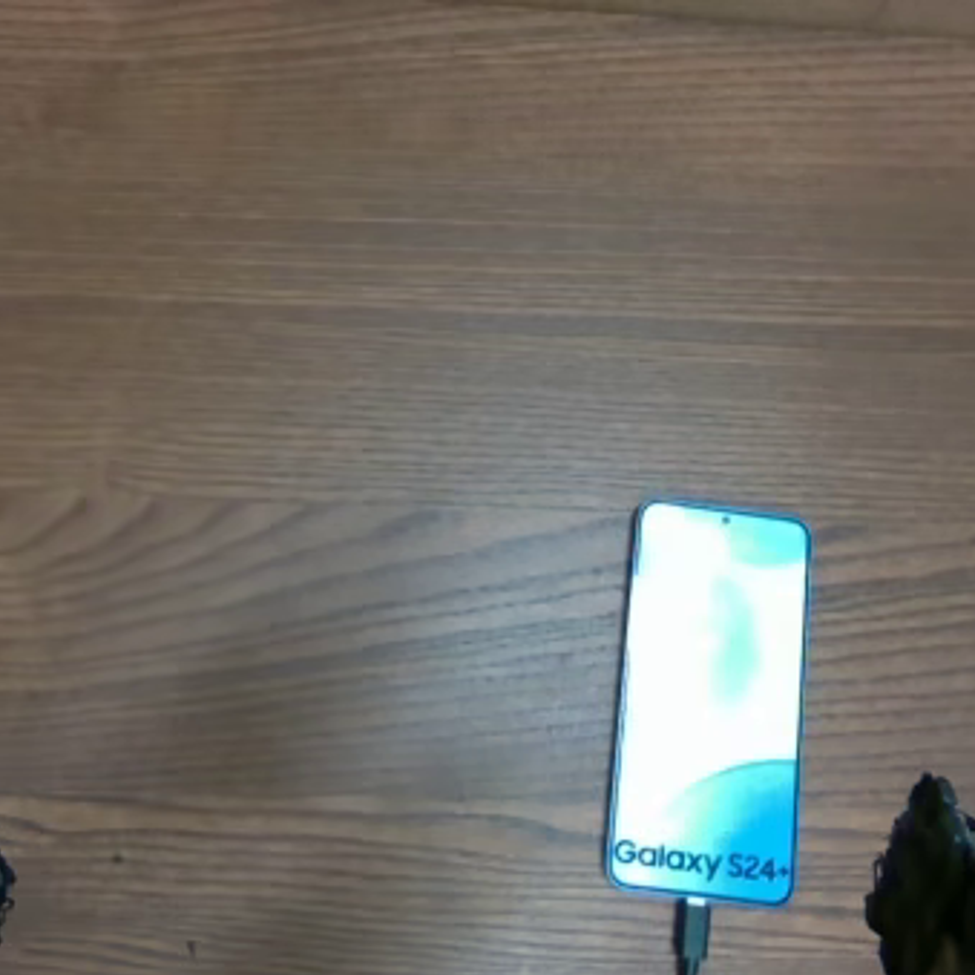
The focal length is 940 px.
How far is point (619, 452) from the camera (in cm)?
41.2
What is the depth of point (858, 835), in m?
0.383
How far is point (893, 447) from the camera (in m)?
0.421
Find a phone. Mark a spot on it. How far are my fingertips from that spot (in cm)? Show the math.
Where the fingertips would meet: pixel (447, 849), depth ≈ 9.5 cm
Phone: pixel (720, 585), depth ≈ 39.3 cm
Ahead = object depth − fingertip depth = 39.3 − 9.5 = 29.8 cm
Right of the fingertips ≈ 11.2 cm
Down from the fingertips ≈ -0.6 cm
Straight-line distance = √(ahead² + right² + down²) = √(29.8² + 11.2² + (-0.6)²) = 31.8 cm
